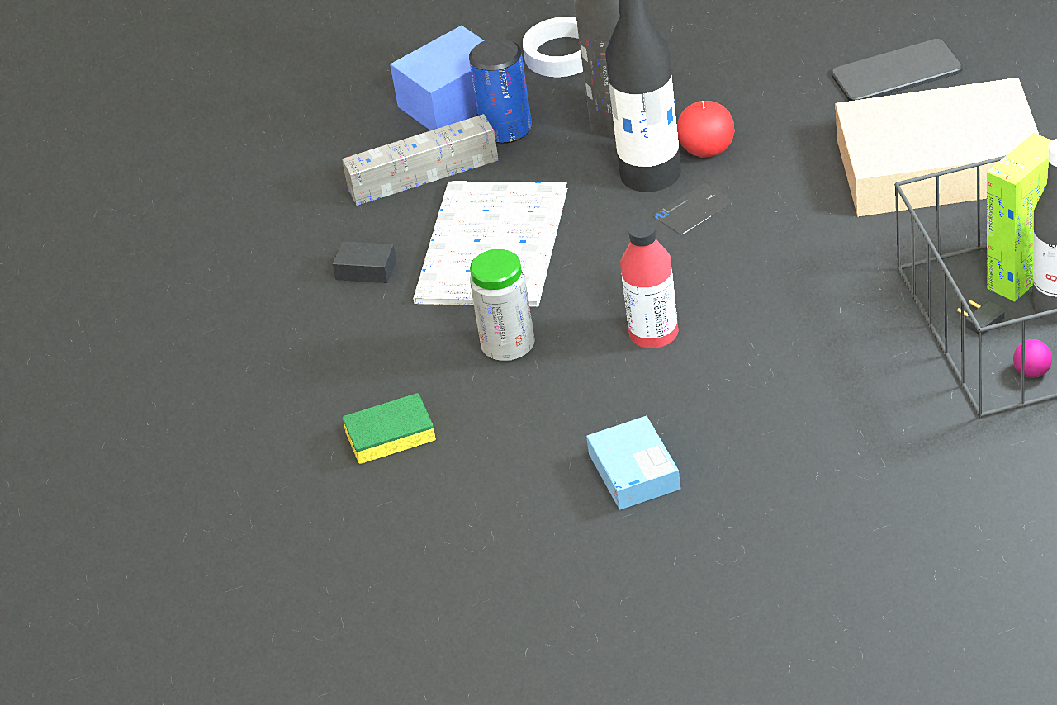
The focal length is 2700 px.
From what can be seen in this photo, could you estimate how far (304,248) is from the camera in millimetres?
3320

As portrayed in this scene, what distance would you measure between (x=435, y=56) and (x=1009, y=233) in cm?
82.5

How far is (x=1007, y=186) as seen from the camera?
2994 mm

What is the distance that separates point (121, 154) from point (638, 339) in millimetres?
803

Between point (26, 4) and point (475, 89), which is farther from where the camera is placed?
point (26, 4)

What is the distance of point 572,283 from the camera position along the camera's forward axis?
10.540 ft

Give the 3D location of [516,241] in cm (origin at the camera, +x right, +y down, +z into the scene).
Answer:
(-1.4, -13.4, 326.8)

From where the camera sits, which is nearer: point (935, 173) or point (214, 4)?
point (935, 173)

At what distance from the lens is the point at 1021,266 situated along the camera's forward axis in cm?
307.3

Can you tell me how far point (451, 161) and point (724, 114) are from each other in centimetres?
34.6

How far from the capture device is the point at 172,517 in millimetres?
2998

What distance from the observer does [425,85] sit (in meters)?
3.42

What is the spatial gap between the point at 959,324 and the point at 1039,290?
0.322 ft

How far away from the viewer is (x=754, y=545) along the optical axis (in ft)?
9.39

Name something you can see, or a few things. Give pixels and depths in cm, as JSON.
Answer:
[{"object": "box", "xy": [1014, 215], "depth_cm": 301.2}, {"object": "can", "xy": [501, 88], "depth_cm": 336.8}]

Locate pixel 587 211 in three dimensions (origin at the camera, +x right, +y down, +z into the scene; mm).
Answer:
(72, -172, 3309)

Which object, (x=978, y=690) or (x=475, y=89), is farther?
(x=475, y=89)

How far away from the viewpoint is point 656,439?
2.96 metres
